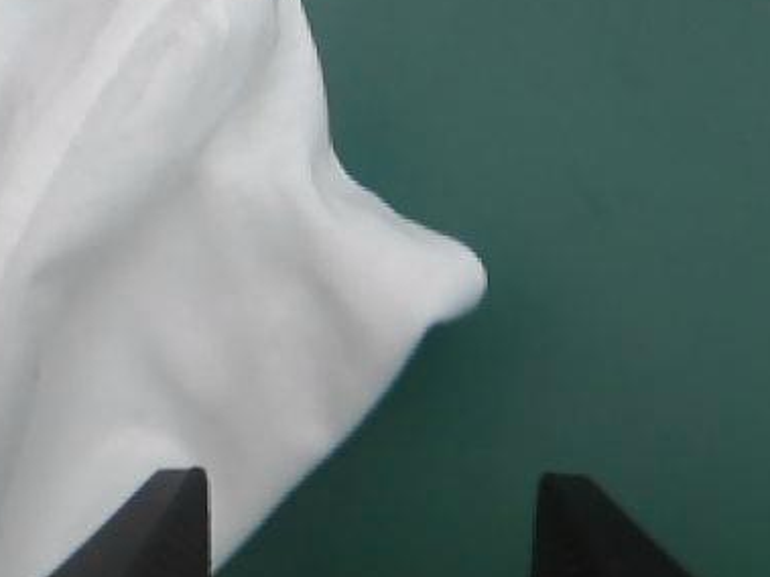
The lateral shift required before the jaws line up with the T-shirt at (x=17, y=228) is 65 mm to the left.
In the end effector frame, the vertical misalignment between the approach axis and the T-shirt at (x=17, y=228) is 16 mm up.
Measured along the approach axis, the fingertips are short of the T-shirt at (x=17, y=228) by 74 mm.
